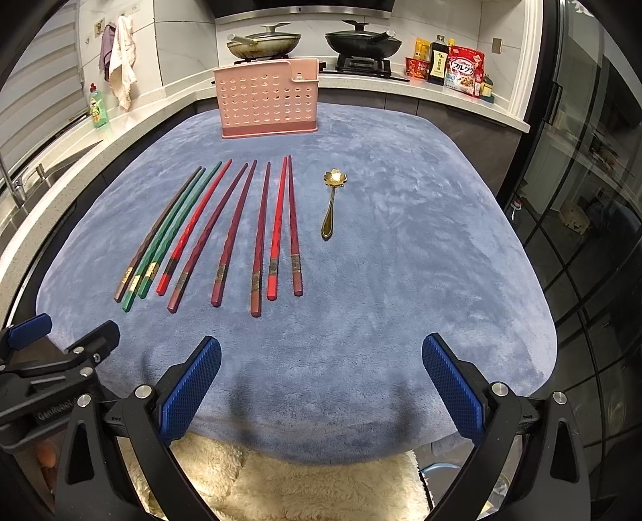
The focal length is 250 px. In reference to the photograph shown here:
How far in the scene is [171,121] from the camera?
564 mm

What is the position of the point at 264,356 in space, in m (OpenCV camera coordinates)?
(-0.041, 0.061, 0.166)

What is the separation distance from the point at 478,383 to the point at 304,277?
0.532 ft

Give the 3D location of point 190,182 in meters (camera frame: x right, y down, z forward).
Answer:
(-0.188, -0.124, 0.303)

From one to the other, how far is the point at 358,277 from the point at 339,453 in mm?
142

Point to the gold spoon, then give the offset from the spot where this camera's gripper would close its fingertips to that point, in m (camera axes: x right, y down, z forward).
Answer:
(331,204), offset (0.008, -0.109, 0.143)

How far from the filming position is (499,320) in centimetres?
18.6

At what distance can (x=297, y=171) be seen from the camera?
1.035 ft

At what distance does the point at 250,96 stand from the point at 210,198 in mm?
223

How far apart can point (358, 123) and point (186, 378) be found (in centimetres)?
53.6

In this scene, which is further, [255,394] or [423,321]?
[423,321]

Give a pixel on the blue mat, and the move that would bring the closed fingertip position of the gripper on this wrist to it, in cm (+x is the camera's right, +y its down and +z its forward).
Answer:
(401, 280), offset (6.8, -2.7, 8.2)

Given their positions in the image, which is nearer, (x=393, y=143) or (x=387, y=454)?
(x=387, y=454)

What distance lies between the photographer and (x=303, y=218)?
256 mm

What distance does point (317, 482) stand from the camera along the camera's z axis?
0.15 m

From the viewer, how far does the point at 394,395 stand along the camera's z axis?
15.1cm

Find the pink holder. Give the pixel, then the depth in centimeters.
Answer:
(267, 99), 35.2 centimeters

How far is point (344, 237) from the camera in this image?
0.791ft

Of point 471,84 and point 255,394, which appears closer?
point 255,394

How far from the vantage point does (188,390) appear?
0.07 metres
